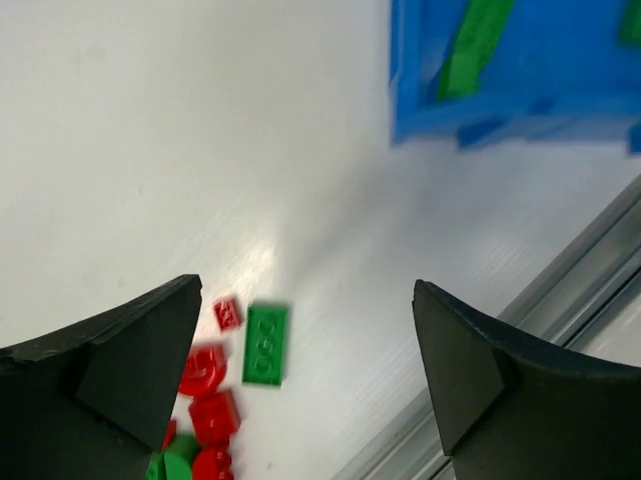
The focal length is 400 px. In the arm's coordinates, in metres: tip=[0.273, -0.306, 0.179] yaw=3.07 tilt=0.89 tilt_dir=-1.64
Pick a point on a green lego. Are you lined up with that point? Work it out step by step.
Green lego: at (265, 337)
Spot straight below the gripper: (314, 265)
Offset right in the picture ~ -0.038 m
Offset up in the picture ~ -0.057 m
Picture right, in the arm's axes = (cos(yaw), sin(yaw)) = (cos(3.07), sin(3.07)) = (-0.997, 0.072)
Picture up, in the arm's axes = (-sin(yaw), cos(yaw)) = (-0.072, -0.997)
Move = offset right * picture right + offset up * picture up = -0.038 * (-0.997, 0.072) + (-0.057) * (-0.072, -0.997) = (0.042, 0.054) m
Target = tip + move = (0.273, -0.306) + (0.042, 0.054) = (0.315, -0.252) m
Distance to move = sqrt(0.042**2 + 0.054**2) = 0.068 m
Lined up (within 0.02 m)? 0.068 >= 0.02, so no
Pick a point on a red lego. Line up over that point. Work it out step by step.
Red lego: at (205, 369)
Spot straight below the gripper: (314, 265)
Offset right in the picture ~ -0.084 m
Offset up in the picture ~ -0.081 m
Picture right, in the arm's axes = (cos(yaw), sin(yaw)) = (cos(3.07), sin(3.07)) = (-0.997, 0.072)
Picture up, in the arm's axes = (-sin(yaw), cos(yaw)) = (-0.072, -0.997)
Move = offset right * picture right + offset up * picture up = -0.084 * (-0.997, 0.072) + (-0.081) * (-0.072, -0.997) = (0.090, 0.075) m
Target = tip + move = (0.273, -0.306) + (0.090, 0.075) = (0.363, -0.231) m
Distance to move = sqrt(0.090**2 + 0.075**2) = 0.117 m
Lined up before the move (within 0.02 m)? 0.117 >= 0.02, so no
